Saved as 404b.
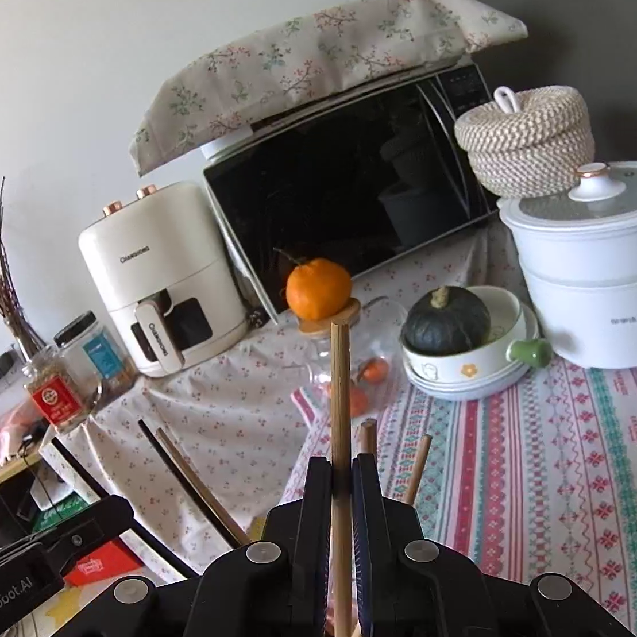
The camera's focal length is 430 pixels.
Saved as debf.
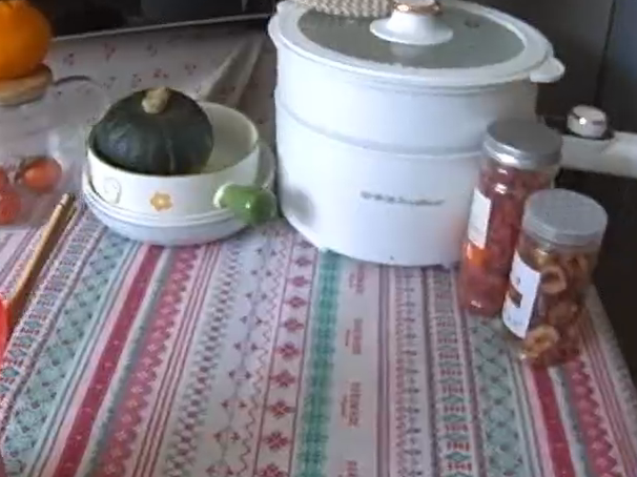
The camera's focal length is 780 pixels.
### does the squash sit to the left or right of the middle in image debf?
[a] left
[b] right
a

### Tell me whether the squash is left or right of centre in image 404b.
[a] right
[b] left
a

